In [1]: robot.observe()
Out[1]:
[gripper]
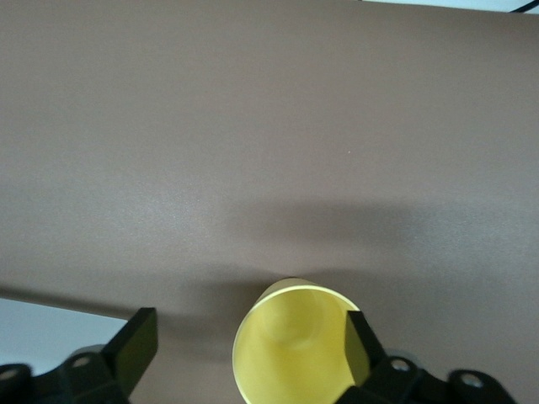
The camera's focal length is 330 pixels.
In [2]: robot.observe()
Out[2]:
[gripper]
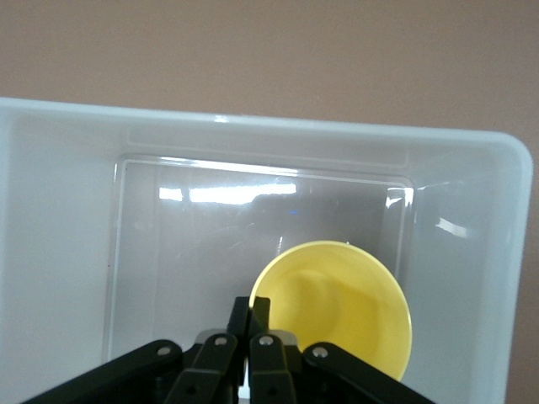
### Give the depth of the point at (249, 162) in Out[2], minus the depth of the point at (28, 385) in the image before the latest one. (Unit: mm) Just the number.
141

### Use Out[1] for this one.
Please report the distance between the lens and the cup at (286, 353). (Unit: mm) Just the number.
238

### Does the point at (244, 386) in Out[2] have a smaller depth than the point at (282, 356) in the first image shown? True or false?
True

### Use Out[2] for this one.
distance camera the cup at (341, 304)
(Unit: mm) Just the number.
215

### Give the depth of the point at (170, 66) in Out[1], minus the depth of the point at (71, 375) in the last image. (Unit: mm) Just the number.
34

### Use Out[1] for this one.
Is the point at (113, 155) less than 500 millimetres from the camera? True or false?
True

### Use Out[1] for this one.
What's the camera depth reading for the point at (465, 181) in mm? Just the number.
260

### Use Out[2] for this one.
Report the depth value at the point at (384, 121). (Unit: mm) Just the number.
234

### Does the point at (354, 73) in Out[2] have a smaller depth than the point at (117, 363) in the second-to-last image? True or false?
False

